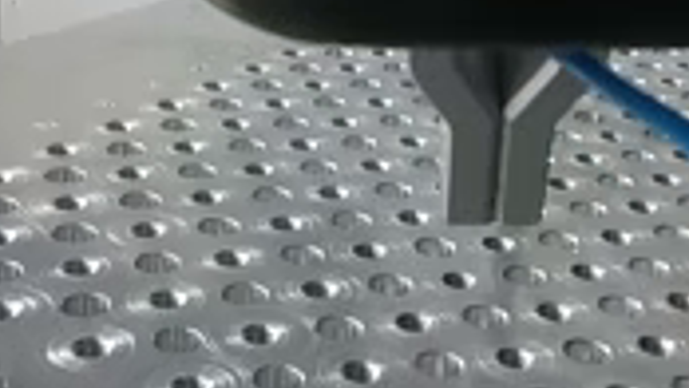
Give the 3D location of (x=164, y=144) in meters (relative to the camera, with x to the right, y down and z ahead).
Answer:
(-0.042, -0.012, 0.286)

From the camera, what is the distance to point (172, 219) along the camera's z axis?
0.250 metres

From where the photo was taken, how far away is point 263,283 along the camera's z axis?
22.9 cm

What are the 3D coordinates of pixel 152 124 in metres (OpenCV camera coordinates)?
(-0.047, -0.017, 0.298)

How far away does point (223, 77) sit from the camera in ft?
1.092

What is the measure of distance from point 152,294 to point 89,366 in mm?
26

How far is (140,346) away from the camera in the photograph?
0.206 metres

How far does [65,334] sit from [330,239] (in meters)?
0.062

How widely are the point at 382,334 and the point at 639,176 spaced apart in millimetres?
106

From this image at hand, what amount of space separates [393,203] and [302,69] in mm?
93

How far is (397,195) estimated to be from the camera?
10.74 inches

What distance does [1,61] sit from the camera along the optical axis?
13.04 inches

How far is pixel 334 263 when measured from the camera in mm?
239

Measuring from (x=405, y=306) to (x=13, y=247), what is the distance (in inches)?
2.98

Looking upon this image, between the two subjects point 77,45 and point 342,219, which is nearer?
point 342,219

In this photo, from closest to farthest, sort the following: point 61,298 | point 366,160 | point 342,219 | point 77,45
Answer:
1. point 61,298
2. point 342,219
3. point 366,160
4. point 77,45

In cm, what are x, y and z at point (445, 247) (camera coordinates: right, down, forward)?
(2.1, 1.1, 25.1)

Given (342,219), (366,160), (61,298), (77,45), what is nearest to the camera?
(61,298)

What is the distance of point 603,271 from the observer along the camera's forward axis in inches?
9.63

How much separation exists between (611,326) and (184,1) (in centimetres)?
21.9

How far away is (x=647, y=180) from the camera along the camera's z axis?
0.952ft

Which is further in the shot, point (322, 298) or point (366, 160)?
point (366, 160)
